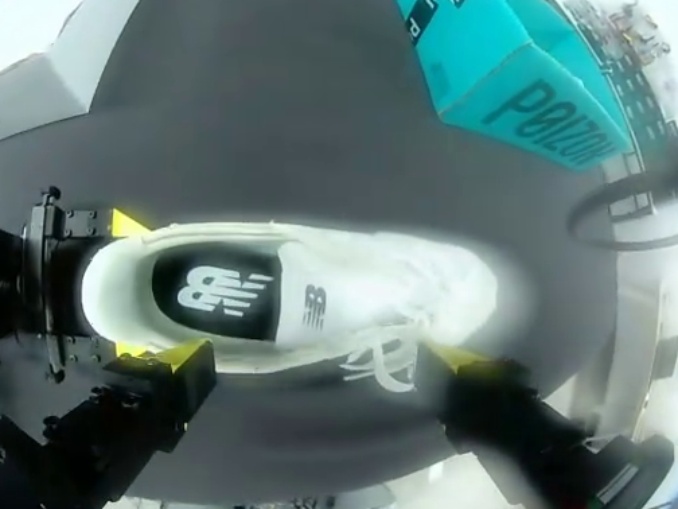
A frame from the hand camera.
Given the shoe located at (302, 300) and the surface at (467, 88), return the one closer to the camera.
The shoe located at (302, 300)
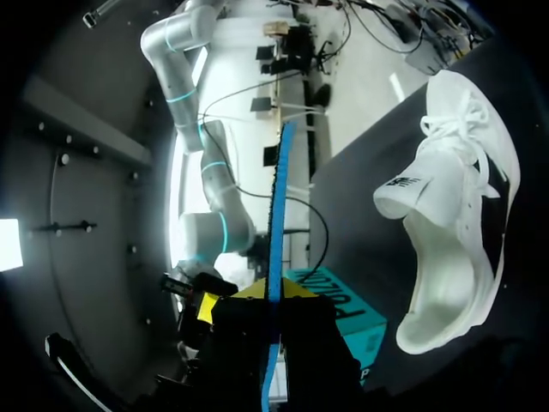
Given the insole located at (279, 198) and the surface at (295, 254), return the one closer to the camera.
The insole located at (279, 198)
